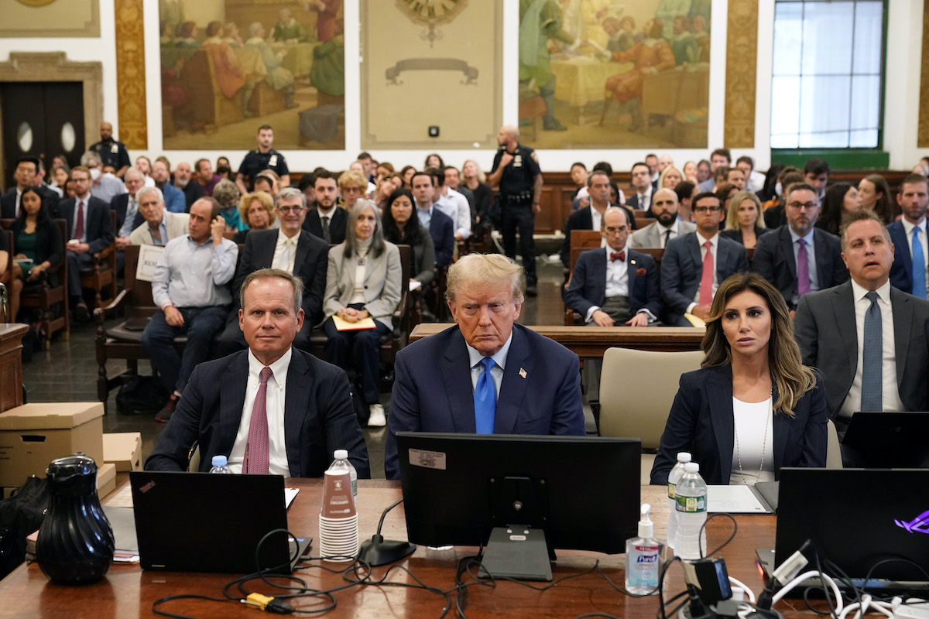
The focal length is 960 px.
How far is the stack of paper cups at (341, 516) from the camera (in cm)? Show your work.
Opposite edges: (338, 472), (338, 562)
Real span: about 20.6 cm
Apparent span = 562 - 472 = 90 px
Distance from the camera = focal length * real span / apparent span = 960 * 20.6 / 90 = 219.7 cm
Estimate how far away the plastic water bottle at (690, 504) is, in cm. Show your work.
Opposite edges: (691, 461), (690, 559)
Real span: about 22.6 cm
Apparent span = sqrt((691 - 690)^2 + (559 - 461)^2) = 98 px
Distance from the camera = focal length * real span / apparent span = 960 * 22.6 / 98 = 221.4 cm
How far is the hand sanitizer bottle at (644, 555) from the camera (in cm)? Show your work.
Opposite edges: (646, 504), (643, 595)
Real span: about 19.2 cm
Apparent span = sqrt((646 - 643)^2 + (595 - 504)^2) = 91 px
Distance from the camera = focal length * real span / apparent span = 960 * 19.2 / 91 = 202.5 cm
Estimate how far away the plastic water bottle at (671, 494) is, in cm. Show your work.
Opposite edges: (684, 452), (667, 544)
Real span: about 22.4 cm
Apparent span = sqrt((684 - 667)^2 + (544 - 452)^2) = 94 px
Distance from the camera = focal length * real span / apparent span = 960 * 22.4 / 94 = 228.8 cm
